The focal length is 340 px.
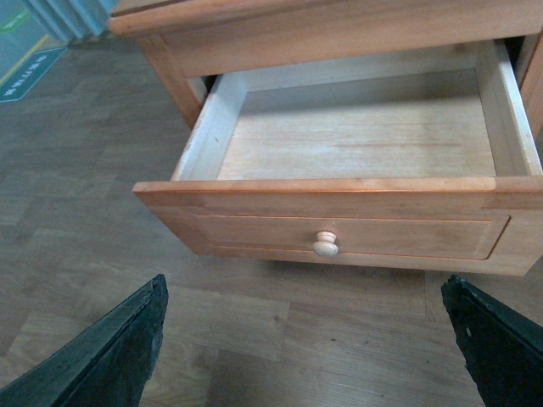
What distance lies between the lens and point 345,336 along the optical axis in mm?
591

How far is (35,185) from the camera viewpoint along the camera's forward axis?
1.093 meters

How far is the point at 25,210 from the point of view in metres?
1.036

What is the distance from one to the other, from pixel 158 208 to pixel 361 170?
0.235 metres

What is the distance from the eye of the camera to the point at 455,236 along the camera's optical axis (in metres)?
0.288

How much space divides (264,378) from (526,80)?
565 mm

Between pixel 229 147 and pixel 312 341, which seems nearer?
pixel 229 147

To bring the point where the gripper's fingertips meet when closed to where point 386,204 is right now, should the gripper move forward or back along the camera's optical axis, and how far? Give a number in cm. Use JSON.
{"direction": "forward", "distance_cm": 16.7}

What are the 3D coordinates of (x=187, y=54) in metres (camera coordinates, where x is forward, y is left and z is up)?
(0.386, 0.098, 0.177)

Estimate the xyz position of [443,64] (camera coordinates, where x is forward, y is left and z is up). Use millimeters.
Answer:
(451, -231, 193)

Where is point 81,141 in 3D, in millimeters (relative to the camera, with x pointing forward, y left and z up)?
(1164, 661, 233)

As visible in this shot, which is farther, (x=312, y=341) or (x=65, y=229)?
(x=65, y=229)

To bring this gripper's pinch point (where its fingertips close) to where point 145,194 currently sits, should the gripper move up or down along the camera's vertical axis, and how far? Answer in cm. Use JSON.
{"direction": "up", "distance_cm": 3.6}

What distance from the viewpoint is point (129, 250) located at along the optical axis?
32.99 inches

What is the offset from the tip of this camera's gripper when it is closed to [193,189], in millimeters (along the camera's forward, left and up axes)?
(208, 80, 39)

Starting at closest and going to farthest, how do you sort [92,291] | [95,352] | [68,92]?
[95,352] → [92,291] → [68,92]

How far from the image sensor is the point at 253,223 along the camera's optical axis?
336 millimetres

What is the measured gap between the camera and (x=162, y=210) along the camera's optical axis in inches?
13.86

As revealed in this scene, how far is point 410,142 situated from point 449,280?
0.347 m

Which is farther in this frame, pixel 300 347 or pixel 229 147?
pixel 300 347

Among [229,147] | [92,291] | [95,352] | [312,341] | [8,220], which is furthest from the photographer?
[8,220]

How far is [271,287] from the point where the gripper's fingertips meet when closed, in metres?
0.597

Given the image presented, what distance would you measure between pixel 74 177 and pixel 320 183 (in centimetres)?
103.2

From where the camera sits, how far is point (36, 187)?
3.559 ft

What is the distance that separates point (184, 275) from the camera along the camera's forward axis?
0.751 metres

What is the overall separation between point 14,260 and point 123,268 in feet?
1.219

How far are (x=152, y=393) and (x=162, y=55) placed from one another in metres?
0.584
